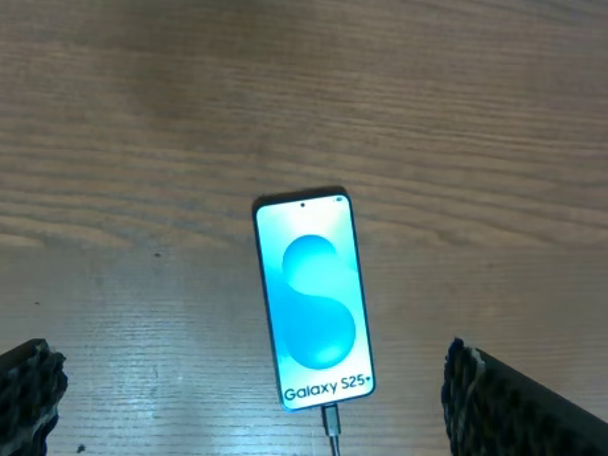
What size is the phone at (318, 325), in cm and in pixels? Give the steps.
Physical size: about 16.0 cm
Endpoints: (299, 192), (330, 403)
Size in the image = sqrt((330 - 299)^2 + (403 - 192)^2) = 213 px
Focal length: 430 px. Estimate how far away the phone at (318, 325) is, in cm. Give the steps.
Depth = focal length * physical size / size in the image = 430 * 16.0 / 213 = 32.3 cm
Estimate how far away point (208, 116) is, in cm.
31.7
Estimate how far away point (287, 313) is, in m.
0.318
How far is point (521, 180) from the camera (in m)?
0.356
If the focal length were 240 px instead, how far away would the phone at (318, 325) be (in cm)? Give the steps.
Depth = focal length * physical size / size in the image = 240 * 16.0 / 213 = 18.0 cm
